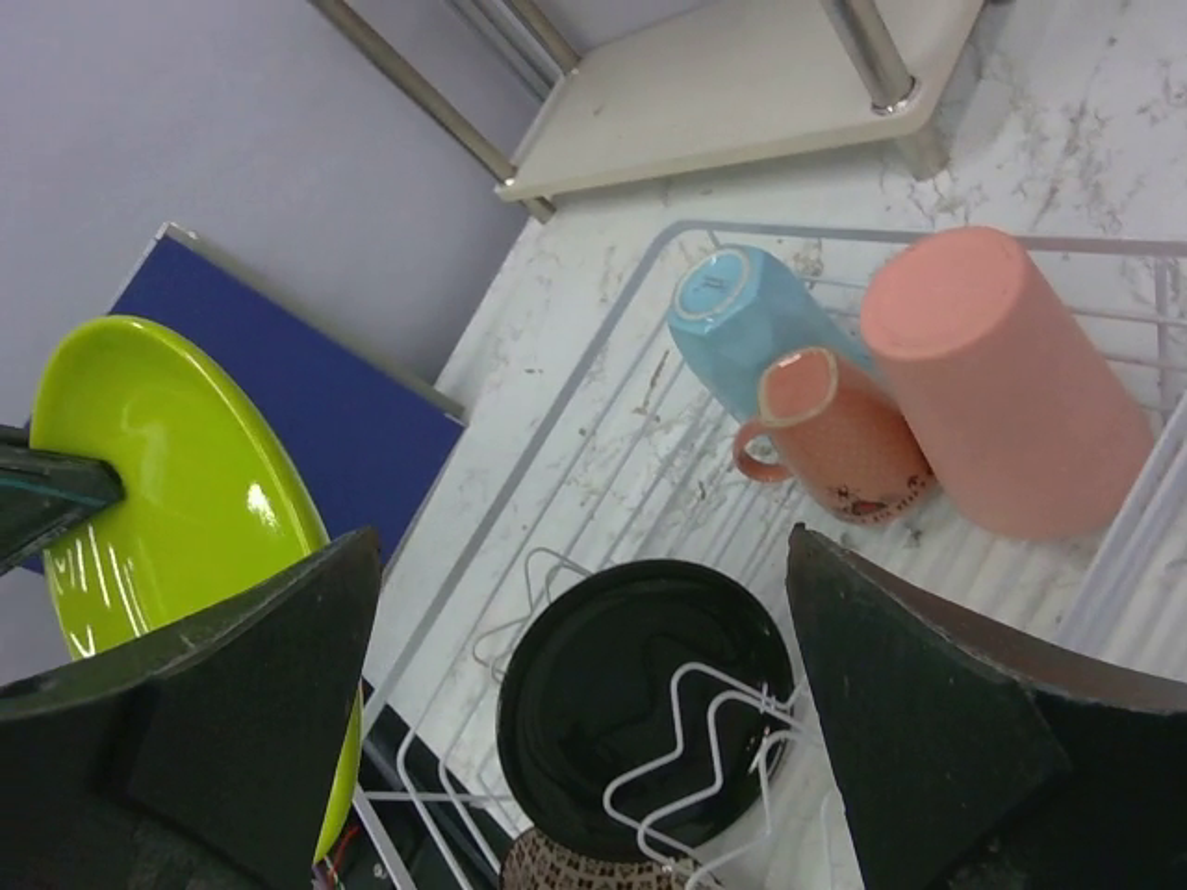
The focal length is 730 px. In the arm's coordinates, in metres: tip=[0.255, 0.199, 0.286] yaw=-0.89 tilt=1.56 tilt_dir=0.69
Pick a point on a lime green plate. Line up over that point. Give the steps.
Lime green plate: at (216, 514)
Where the gripper would land: (988, 797)
Error right in the picture ≈ -0.104 m
Error up in the picture ≈ 0.035 m
Picture right, in the arm's axes = (cos(yaw), sin(yaw)) = (cos(-0.89), sin(-0.89)) = (0.629, -0.777)
Picture up, in the arm's axes = (-sin(yaw), cos(yaw)) = (0.777, 0.629)
Move = error right * picture right + error up * picture up = -0.104 * (0.629, -0.777) + 0.035 * (0.777, 0.629) = (-0.038, 0.103) m
Goal = tip + move = (0.255, 0.199) + (-0.038, 0.103) = (0.217, 0.302) m
Distance to move = sqrt((-0.038)^2 + 0.103^2) = 0.110 m
Lined up already (within 0.02 m)? 0.110 >= 0.02, so no
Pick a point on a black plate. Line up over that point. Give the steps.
Black plate: at (583, 699)
Where the gripper would land: (988, 797)
Error right in the picture ≈ -0.131 m
Error up in the picture ≈ 0.043 m
Picture right, in the arm's axes = (cos(yaw), sin(yaw)) = (cos(-0.89), sin(-0.89)) = (0.629, -0.777)
Picture up, in the arm's axes = (-sin(yaw), cos(yaw)) = (0.777, 0.629)
Move = error right * picture right + error up * picture up = -0.131 * (0.629, -0.777) + 0.043 * (0.777, 0.629) = (-0.049, 0.129) m
Goal = tip + move = (0.255, 0.199) + (-0.049, 0.129) = (0.206, 0.328) m
Distance to move = sqrt((-0.049)^2 + 0.129^2) = 0.138 m
Lined up already (within 0.02 m)? 0.138 >= 0.02, so no
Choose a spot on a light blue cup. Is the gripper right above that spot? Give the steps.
Light blue cup: at (739, 314)
Where the gripper would land: (988, 797)
Error right in the picture ≈ -0.012 m
Error up in the picture ≈ 0.206 m
Picture right, in the arm's axes = (cos(yaw), sin(yaw)) = (cos(-0.89), sin(-0.89)) = (0.629, -0.777)
Picture up, in the arm's axes = (-sin(yaw), cos(yaw)) = (0.777, 0.629)
Move = error right * picture right + error up * picture up = -0.012 * (0.629, -0.777) + 0.206 * (0.777, 0.629) = (0.153, 0.139) m
Goal = tip + move = (0.255, 0.199) + (0.153, 0.139) = (0.408, 0.338) m
Distance to move = sqrt(0.153^2 + 0.139^2) = 0.207 m
Lined up (within 0.02 m)? 0.207 >= 0.02, so no
